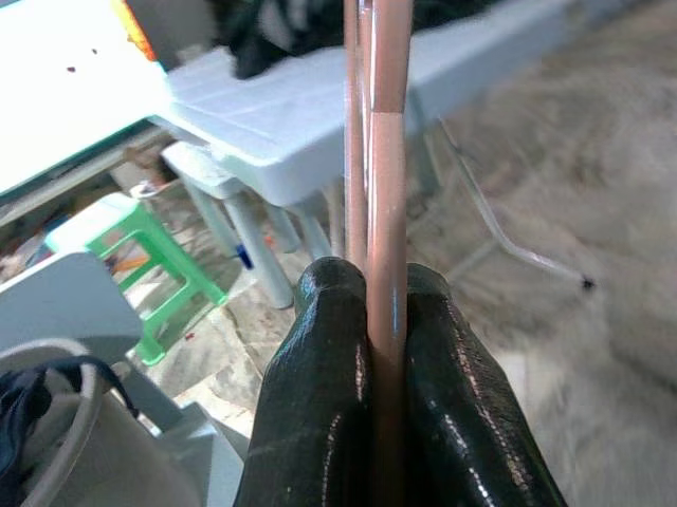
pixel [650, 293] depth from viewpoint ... 96 centimetres
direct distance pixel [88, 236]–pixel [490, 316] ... 107 centimetres
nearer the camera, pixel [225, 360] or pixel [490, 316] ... pixel [490, 316]
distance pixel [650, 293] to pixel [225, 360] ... 107 centimetres
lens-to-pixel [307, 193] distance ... 38 centimetres
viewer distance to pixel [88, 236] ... 115 centimetres
